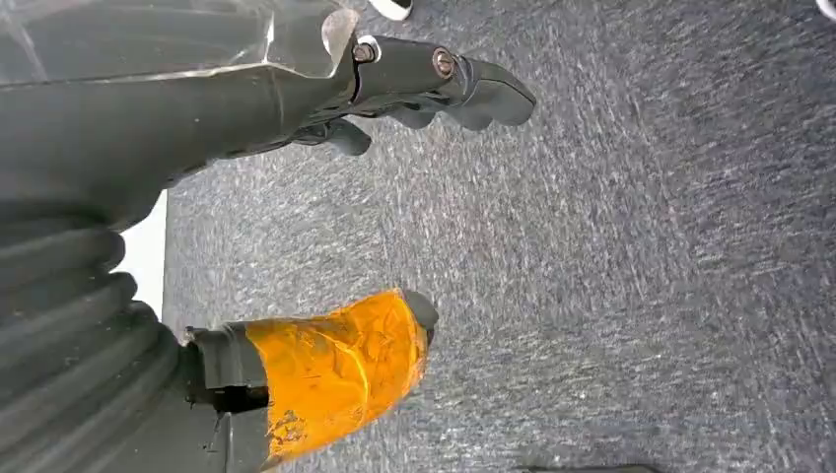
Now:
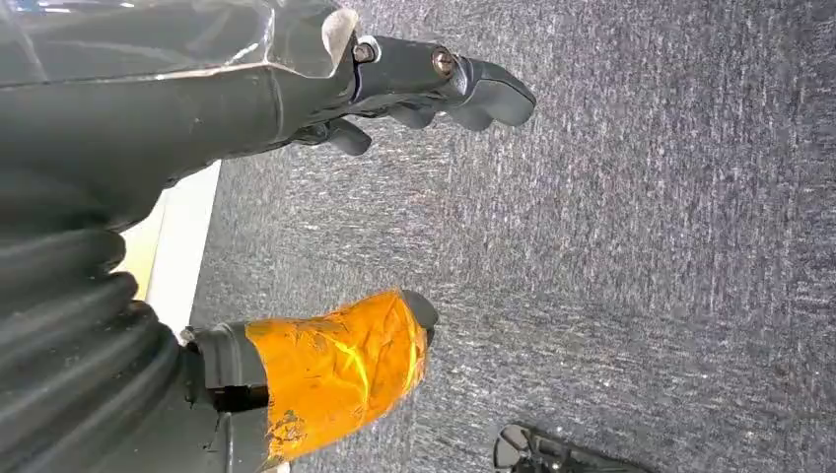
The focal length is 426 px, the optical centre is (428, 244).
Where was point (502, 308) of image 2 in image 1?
[467, 359]
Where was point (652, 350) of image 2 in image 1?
[608, 348]
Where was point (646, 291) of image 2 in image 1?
[584, 297]
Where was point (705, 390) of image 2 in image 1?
[664, 368]
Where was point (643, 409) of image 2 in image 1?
[622, 407]
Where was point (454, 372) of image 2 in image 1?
[443, 439]
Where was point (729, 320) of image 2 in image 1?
[658, 298]
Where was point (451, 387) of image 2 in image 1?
[443, 457]
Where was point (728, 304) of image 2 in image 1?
[652, 285]
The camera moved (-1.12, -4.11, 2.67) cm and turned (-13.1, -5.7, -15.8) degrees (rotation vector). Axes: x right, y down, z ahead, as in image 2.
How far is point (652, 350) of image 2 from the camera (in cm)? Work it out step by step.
Same point in image 1: (608, 348)
Lens distortion: small
Without the rotation = (608, 348) rotated by (13.1, 5.7, 15.8) degrees = (628, 303)
Shift in y = 303 - 350 = -47 px
Pixels from centre = 303 - 244 = 59 px
Depth = (focal length * move down - pixels from centre * move ahead) / shift = (426 * (-4.11) - 59 * 2.67) / (-47) = (-1750.86 - 157.53) / (-47) = -1908.39 / (-47) = 40.6 cm
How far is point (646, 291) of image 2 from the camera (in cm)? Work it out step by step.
Same point in image 1: (584, 297)
Lens distortion: small
Without the rotation = (584, 297) rotated by (13.1, 5.7, 15.8) degrees = (623, 248)
Shift in y = 248 - 291 = -43 px
Pixels from centre = 248 - 244 = 4 px
Depth = (focal length * move down - pixels from centre * move ahead) / shift = (426 * (-4.11) - 4 * 2.67) / (-43) = (-1750.86 - 10.68) / (-43) = -1761.54 / (-43) = 41.0 cm
